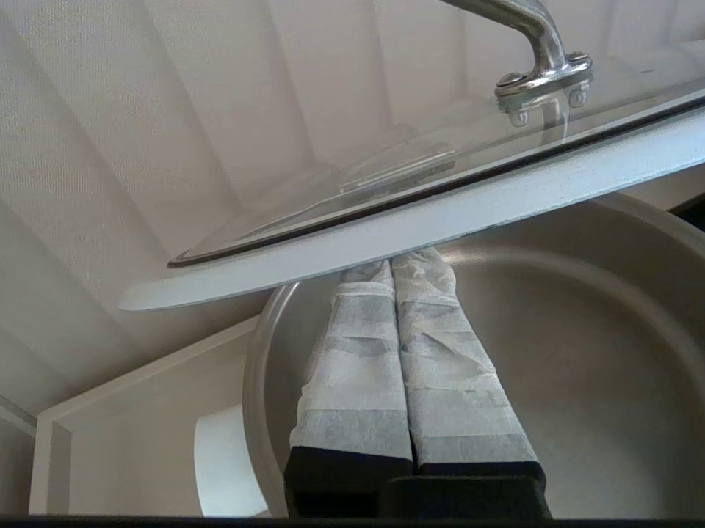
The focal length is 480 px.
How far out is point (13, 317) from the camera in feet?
1.282

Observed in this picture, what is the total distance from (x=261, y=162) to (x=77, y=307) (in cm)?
20.4

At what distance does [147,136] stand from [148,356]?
0.238 metres

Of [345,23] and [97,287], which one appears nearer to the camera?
[345,23]

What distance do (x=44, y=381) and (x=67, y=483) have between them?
9.7 centimetres

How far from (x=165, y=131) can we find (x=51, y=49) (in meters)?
0.080

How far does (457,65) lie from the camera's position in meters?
0.384

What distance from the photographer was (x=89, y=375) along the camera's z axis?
1.519ft

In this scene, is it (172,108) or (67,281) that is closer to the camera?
(172,108)

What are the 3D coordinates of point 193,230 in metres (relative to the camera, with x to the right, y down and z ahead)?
(-0.133, -0.028, 0.402)

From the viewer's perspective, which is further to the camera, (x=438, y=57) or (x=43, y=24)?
(x=438, y=57)

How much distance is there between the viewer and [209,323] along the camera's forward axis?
0.469 meters

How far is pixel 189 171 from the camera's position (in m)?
0.363

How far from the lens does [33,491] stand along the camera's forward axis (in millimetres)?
400

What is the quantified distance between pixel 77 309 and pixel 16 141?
16.1cm

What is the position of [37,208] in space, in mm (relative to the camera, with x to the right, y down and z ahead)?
(-223, -39, 336)

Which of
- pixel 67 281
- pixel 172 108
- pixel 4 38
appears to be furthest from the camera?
pixel 67 281

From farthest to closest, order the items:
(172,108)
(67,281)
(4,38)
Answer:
(67,281) → (172,108) → (4,38)

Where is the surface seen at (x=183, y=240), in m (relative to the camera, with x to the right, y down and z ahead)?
(-0.143, -0.019, 0.404)

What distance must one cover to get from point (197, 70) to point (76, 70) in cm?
7.1

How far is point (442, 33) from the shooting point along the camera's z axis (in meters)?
0.361

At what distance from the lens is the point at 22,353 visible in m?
0.417

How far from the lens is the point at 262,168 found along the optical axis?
386 millimetres
